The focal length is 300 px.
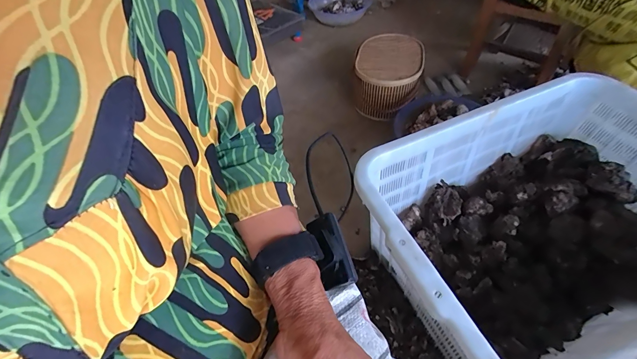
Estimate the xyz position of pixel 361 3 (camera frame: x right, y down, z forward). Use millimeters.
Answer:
(217, -882, 1512)

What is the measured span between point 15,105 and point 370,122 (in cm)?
97.9

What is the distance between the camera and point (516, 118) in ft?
2.171

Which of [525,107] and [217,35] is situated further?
[525,107]

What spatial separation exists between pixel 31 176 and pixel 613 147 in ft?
3.181

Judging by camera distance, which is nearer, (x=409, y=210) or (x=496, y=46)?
(x=409, y=210)

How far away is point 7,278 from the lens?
122 millimetres

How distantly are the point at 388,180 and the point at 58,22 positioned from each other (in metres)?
0.555

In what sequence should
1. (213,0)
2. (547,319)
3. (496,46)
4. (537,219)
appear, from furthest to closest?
(496,46)
(537,219)
(547,319)
(213,0)

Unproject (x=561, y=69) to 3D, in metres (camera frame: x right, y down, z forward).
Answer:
(0.857, -0.387, 1.065)

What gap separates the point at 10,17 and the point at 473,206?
2.434ft

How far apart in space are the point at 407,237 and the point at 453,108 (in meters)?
0.639

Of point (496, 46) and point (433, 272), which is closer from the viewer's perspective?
point (433, 272)

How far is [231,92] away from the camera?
0.248 metres

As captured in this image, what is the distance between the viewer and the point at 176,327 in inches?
8.10

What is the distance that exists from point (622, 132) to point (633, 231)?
24.1 cm

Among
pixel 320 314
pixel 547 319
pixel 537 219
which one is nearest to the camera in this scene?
pixel 320 314

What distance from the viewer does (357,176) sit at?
1.708ft

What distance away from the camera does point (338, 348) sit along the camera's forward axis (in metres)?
0.208

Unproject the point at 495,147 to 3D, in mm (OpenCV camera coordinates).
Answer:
(411, -75, 700)

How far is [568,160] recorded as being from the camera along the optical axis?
27.42 inches

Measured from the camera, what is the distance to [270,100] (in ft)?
0.947

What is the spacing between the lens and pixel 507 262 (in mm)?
615
